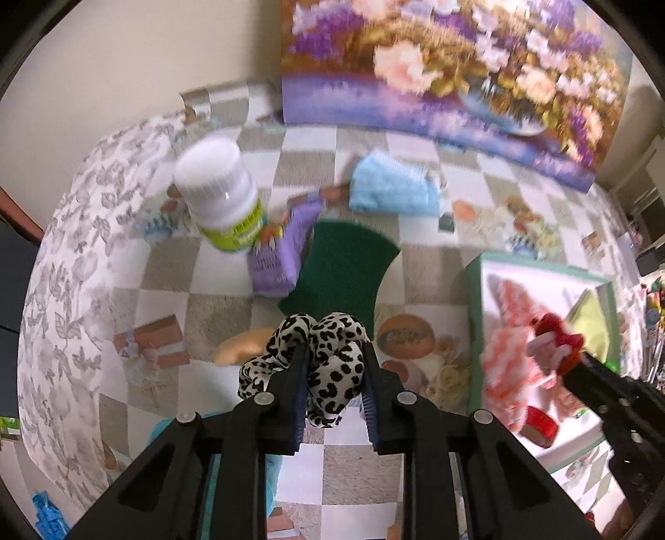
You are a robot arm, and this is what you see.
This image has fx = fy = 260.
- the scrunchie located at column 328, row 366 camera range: 4 inches.
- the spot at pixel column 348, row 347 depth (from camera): 4 inches.
